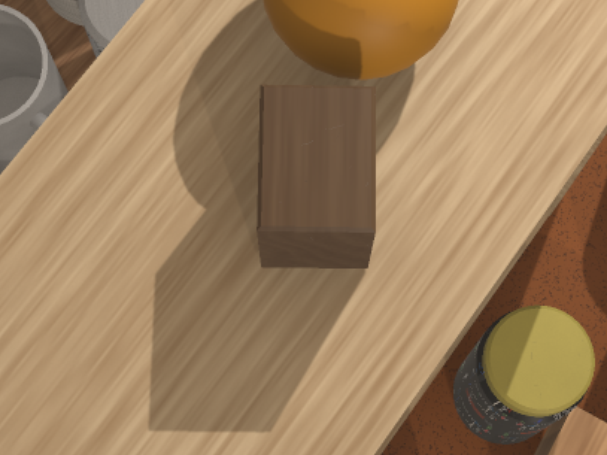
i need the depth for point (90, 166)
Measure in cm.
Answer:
48.0 cm
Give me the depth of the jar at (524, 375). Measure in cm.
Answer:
66.2 cm
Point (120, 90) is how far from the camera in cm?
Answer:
48.8 cm
